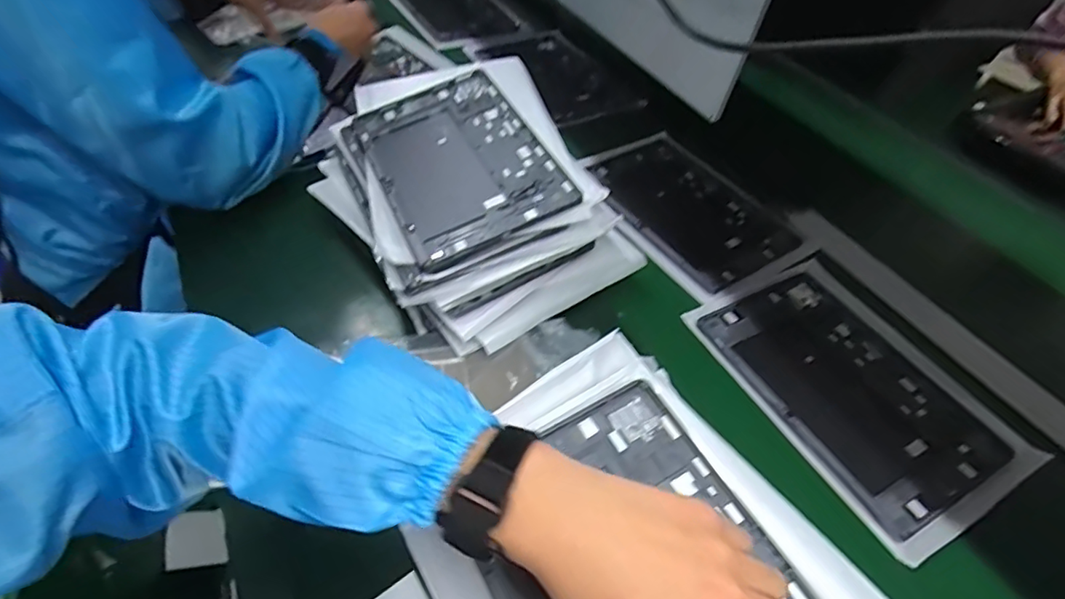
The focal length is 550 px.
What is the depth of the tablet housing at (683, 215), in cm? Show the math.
Edge pixels: (615, 154), (754, 273)
Real size ≈ 23.6 cm
Apparent size = √((754 − 615)² + (273 − 154)²) = 183 px
Distance = focal length × real size / apparent size = 550 × 23.6 / 183 = 70.9 cm
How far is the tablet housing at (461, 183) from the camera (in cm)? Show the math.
Edge pixels: (410, 95), (498, 241)
Real size ≈ 17.7 cm
Apparent size = √((498 − 410)² + (241 − 95)²) = 170 px
Distance = focal length × real size / apparent size = 550 × 17.7 / 170 = 57.3 cm
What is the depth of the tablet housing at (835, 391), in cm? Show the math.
Edge pixels: (760, 289), (960, 501)
Real size ≈ 28.9 cm
Apparent size = √((960 − 760)² + (501 − 289)²) = 291 px
Distance = focal length × real size / apparent size = 550 × 28.9 / 291 = 54.6 cm
